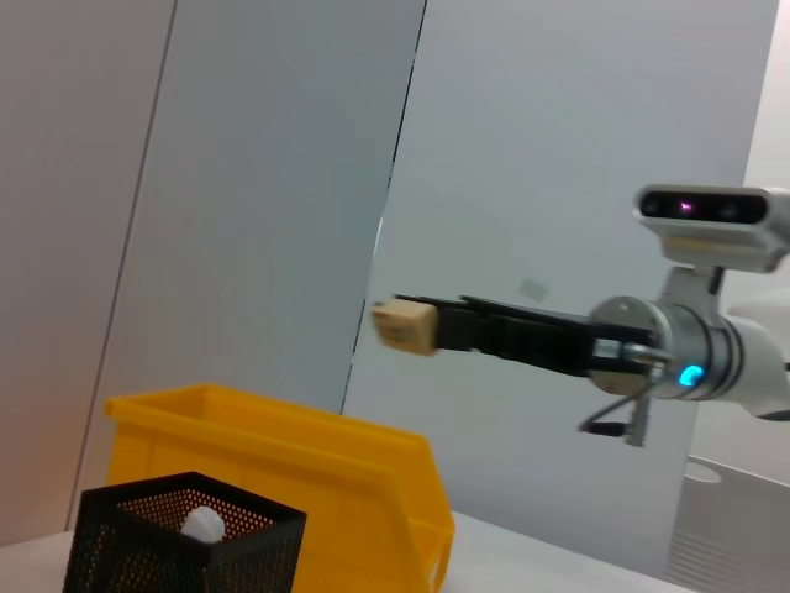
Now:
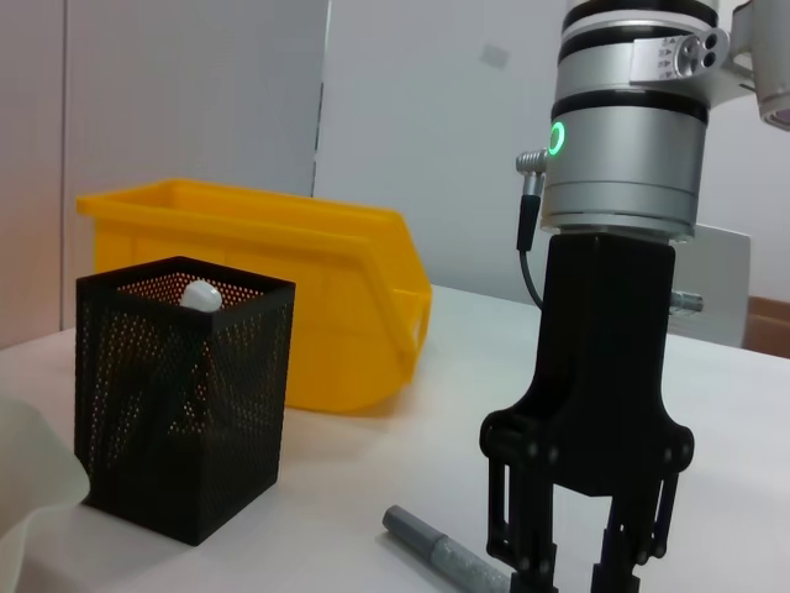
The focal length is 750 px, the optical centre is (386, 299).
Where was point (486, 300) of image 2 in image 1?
[514, 537]
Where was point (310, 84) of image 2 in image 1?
[353, 300]
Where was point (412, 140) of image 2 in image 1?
[448, 361]
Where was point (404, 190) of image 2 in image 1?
[435, 410]
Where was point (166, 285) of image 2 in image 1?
[173, 502]
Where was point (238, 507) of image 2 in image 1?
out of view
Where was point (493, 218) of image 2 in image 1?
[525, 447]
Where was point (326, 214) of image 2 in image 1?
[352, 433]
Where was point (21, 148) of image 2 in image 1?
[64, 345]
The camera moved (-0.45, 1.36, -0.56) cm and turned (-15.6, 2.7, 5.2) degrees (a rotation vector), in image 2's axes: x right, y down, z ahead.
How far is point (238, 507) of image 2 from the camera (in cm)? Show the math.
In image 1: out of view, so can't triangulate
Depth by eye ≈ 37.0 cm
